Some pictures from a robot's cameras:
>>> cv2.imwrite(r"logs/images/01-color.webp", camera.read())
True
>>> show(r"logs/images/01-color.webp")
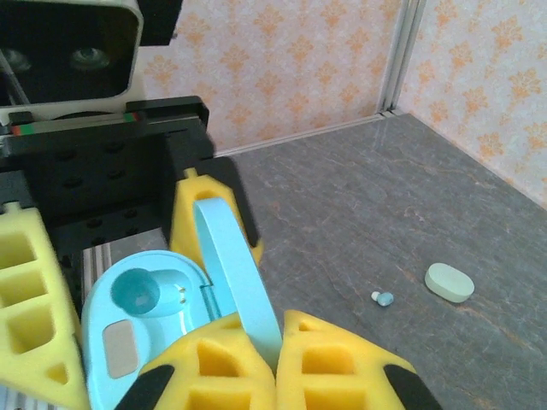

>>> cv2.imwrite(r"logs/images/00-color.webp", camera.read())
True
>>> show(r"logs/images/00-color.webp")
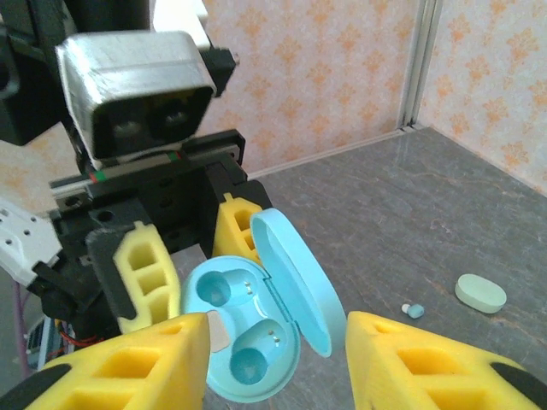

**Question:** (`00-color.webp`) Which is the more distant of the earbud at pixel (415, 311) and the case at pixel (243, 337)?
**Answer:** earbud

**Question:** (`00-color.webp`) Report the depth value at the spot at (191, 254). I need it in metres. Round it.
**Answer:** 0.56

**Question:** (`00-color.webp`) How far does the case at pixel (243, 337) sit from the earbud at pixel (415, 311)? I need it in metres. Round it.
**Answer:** 0.38

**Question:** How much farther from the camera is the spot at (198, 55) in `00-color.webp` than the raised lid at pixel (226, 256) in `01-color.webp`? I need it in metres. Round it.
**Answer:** 0.03

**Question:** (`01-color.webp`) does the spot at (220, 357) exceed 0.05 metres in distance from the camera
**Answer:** yes

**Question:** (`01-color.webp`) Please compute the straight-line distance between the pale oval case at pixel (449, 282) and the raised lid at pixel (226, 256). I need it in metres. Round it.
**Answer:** 0.44

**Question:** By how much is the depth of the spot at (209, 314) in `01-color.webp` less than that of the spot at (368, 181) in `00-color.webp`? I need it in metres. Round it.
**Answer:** 0.57

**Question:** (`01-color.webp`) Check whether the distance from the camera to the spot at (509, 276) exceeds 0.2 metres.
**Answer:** yes

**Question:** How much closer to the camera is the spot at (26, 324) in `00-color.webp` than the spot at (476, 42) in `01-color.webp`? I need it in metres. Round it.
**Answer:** 0.14

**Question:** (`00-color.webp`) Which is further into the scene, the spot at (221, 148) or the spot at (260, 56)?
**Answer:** spot at (260, 56)

